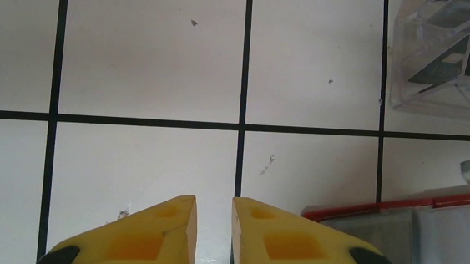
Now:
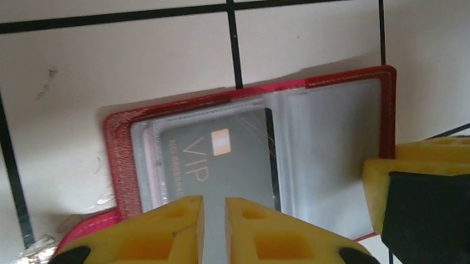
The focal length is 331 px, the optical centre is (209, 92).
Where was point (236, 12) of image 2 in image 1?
[384, 138]
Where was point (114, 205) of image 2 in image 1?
hidden
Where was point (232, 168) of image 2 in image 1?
hidden
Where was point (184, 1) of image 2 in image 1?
[354, 126]
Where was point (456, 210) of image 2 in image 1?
out of view
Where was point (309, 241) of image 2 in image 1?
on the gripper
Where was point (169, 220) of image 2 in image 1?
on the gripper
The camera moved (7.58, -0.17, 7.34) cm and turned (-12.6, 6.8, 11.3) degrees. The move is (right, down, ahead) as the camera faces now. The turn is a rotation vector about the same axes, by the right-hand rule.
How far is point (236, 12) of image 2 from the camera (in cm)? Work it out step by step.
Match in image 1: (384, 138)
Lens distortion: small
With the camera's turn undone = (384, 138) rotated by (12.6, -6.8, -11.3) degrees = (336, 35)
Disparity in x = 336 - 236 = 100 px
Pixels from centre = 336 - 209 = 127 px
Depth = (focal length * move right - pixels from centre * move ahead) / disparity = (331 * 7.58 - 127 * 7.34) / 100 = (2508.98 - 932.18) / 100 = 1576.8 / 100 = 15.8 cm
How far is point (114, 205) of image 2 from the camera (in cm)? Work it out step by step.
Match in image 1: hidden, so can't triangulate
Depth: about 14.0 cm
